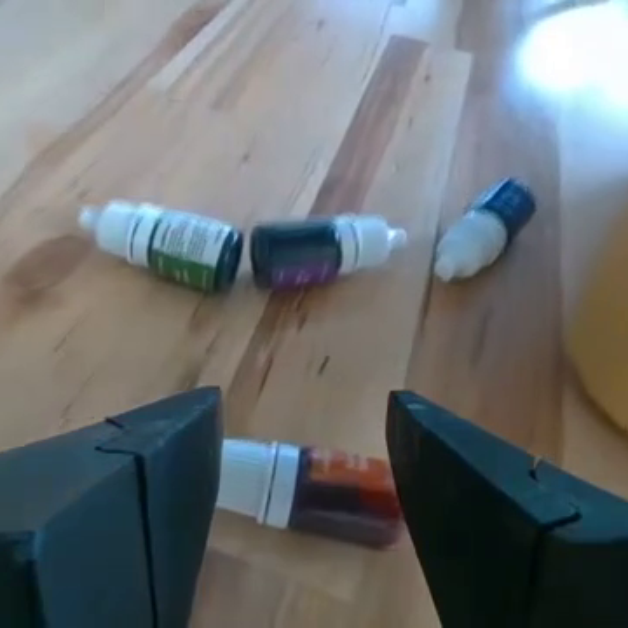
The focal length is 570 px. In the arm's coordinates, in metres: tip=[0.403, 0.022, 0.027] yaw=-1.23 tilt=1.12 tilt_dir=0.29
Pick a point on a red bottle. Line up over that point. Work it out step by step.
Red bottle: pixel (313, 485)
Spot straight below the gripper: (299, 459)
Offset right in the picture ≈ 0.003 m
Offset up in the picture ≈ -0.005 m
Picture right, in the arm's axes = (cos(yaw), sin(yaw)) = (cos(-1.23), sin(-1.23)) = (0.334, -0.942)
Picture up, in the arm's axes = (-sin(yaw), cos(yaw)) = (0.942, 0.334)
Move = offset right × picture right + offset up × picture up = 0.003 × (0.334, -0.942) + (-0.005) × (0.942, 0.334) = (-0.004, -0.004) m
New position = tip + move = (0.403, 0.022) + (-0.004, -0.004) = (0.399, 0.018) m
Distance to move = √((-0.004)² + (-0.004)²) = 0.006 m
Lined up before moving (within 0.02 m)? 0.006 < 0.02, so yes
